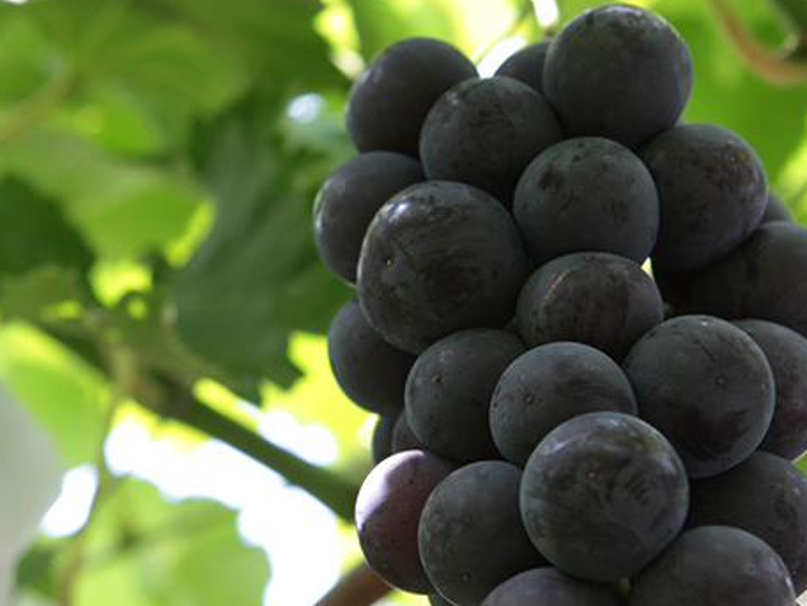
The distance between the lens and the green grape leaf @ (x=253, y=254) is 16.6 inches.
